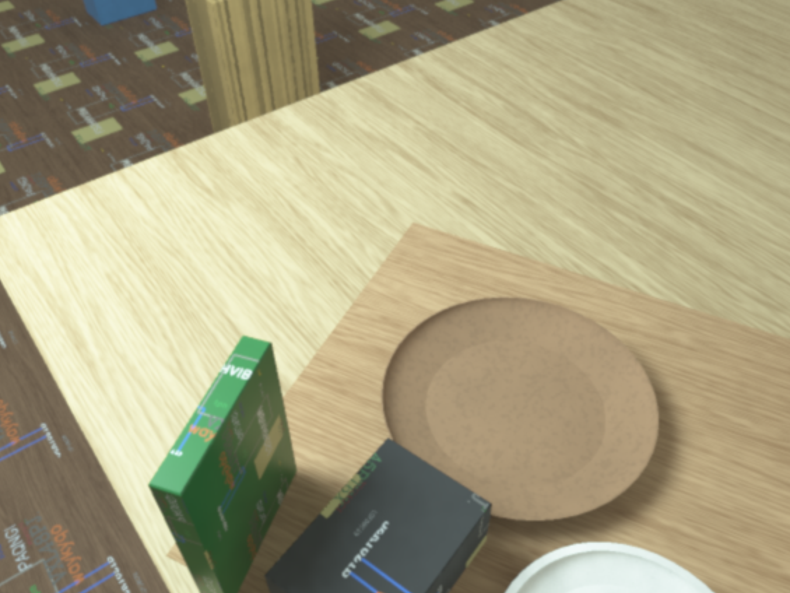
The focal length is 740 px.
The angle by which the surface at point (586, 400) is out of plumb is 90 degrees.
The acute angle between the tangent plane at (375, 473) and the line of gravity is 90 degrees.
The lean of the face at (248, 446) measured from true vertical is 0 degrees.
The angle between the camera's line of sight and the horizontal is 46 degrees.
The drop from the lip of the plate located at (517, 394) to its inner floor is 0.015 m.
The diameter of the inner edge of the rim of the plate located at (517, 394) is 0.177 m.
